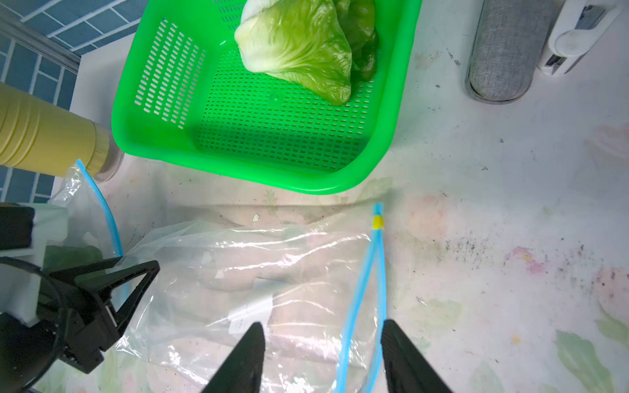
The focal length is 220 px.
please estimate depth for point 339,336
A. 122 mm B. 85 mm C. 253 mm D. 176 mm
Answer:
C. 253 mm
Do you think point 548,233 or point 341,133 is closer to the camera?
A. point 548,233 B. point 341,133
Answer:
A. point 548,233
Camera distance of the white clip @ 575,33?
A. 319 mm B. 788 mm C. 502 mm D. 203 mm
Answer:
D. 203 mm
